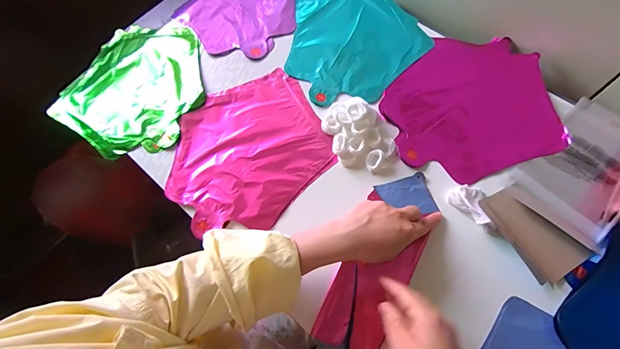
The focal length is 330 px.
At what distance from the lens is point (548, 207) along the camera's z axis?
42.3cm

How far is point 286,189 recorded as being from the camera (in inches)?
17.95

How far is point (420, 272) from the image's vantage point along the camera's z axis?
405 mm

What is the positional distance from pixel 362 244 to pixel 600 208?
0.319m

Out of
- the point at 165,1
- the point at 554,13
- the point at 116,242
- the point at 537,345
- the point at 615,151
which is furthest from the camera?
the point at 116,242

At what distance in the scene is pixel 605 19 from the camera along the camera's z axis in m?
0.546

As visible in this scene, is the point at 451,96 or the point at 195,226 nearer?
the point at 195,226

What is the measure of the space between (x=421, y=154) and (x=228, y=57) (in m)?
0.355

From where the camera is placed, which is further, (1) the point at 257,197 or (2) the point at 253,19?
(2) the point at 253,19

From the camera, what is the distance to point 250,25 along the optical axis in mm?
585

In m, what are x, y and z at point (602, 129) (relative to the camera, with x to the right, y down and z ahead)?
(0.426, -0.066, 0.478)

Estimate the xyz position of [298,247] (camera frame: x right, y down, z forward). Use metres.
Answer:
(-0.012, 0.077, 0.346)

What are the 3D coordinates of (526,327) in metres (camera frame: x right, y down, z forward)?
(0.248, 0.175, 0.376)

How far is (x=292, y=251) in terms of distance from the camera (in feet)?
1.120

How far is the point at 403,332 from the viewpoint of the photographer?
11.98 inches

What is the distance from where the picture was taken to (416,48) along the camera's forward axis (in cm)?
53.6

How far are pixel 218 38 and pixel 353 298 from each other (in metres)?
0.478

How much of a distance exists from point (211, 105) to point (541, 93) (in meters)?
0.497

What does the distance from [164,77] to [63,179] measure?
0.575 metres

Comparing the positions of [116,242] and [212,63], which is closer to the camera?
[212,63]

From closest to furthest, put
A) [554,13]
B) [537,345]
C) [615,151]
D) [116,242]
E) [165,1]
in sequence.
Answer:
[537,345], [615,151], [554,13], [165,1], [116,242]

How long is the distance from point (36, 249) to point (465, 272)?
1516 millimetres

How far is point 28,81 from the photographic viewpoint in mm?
811
